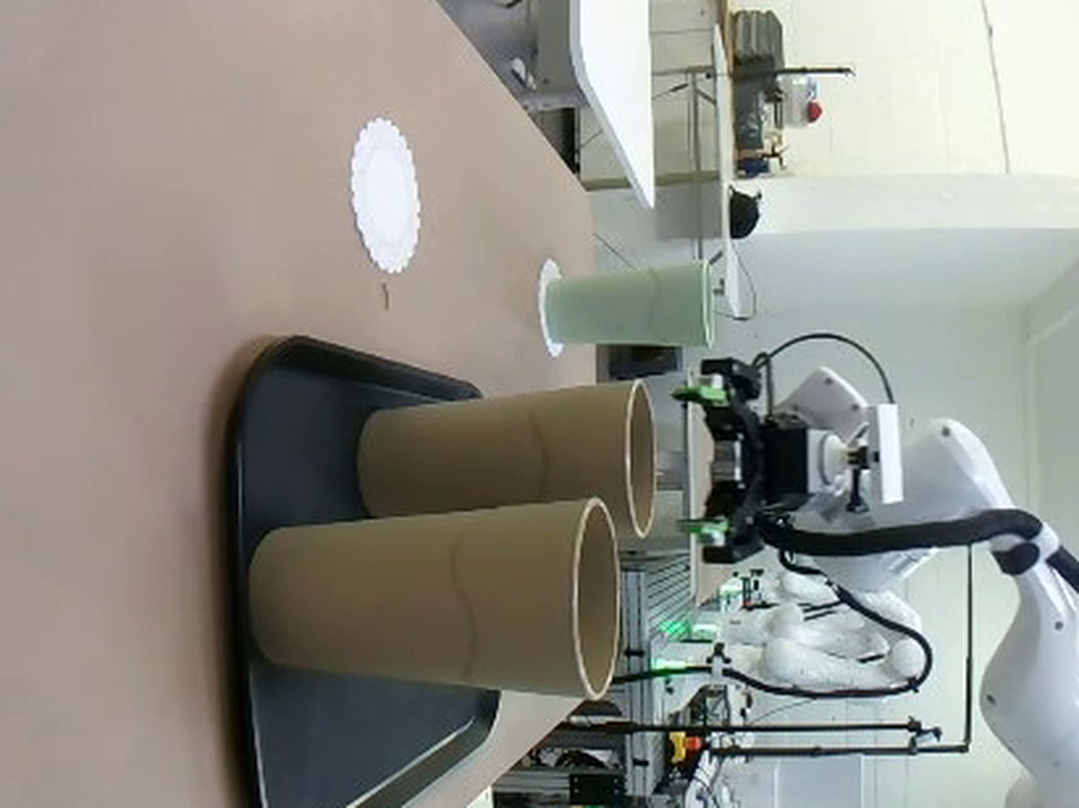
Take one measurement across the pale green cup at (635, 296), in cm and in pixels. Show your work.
Physical size ≈ 7.8 cm
Edges: (632, 267), (641, 346)
Size in pixels = sqrt((641 - 632)^2 + (346 - 267)^2) = 80 px
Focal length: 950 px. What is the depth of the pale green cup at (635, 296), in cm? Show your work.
Depth = focal length * physical size / size in pixels = 950 * 7.8 / 80 = 92.6 cm
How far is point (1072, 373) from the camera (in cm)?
421.4
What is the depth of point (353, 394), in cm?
51.1
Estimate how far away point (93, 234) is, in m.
0.290
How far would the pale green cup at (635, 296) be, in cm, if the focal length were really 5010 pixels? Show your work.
Depth = focal length * physical size / size in pixels = 5010 * 7.8 / 80 = 488.5 cm
